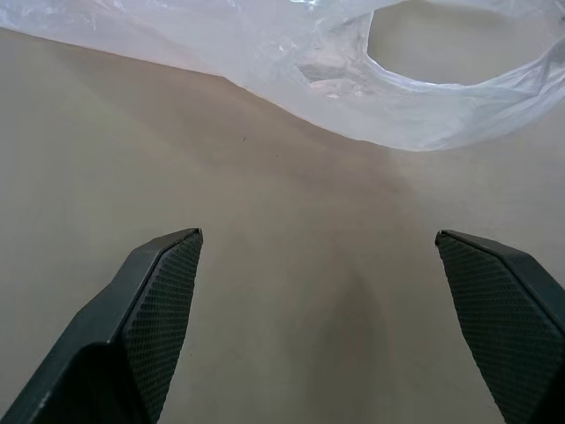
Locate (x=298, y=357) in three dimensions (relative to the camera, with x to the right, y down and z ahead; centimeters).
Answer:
(0.5, 4.3, 10.4)

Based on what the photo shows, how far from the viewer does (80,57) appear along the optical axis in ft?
0.545

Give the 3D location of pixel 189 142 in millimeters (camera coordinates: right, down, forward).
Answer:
(-40, -30, 149)

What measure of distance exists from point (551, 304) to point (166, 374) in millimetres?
75

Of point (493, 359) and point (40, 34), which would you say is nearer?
point (493, 359)

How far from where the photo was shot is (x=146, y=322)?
6.3 centimetres

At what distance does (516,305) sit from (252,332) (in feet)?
0.228

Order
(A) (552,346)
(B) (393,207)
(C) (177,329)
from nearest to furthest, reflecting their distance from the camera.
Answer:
(A) (552,346) < (C) (177,329) < (B) (393,207)

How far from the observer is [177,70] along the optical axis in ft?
0.533

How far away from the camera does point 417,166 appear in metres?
0.151

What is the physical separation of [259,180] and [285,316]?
5.7cm

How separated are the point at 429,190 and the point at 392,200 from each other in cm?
1.9

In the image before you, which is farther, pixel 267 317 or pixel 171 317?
pixel 267 317

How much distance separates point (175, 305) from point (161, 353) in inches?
0.46

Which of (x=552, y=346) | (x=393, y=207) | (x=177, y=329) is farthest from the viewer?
(x=393, y=207)

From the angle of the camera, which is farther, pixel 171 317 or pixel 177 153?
pixel 177 153

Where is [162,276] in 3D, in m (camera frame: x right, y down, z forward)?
(-0.024, 0.013, 0.071)

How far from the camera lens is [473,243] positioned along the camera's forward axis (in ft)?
0.271

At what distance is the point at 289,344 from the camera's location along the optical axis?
0.106 m

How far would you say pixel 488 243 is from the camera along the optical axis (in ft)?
0.265

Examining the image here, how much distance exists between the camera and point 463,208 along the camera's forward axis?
0.147 metres

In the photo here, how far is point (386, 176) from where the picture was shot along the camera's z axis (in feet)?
0.485
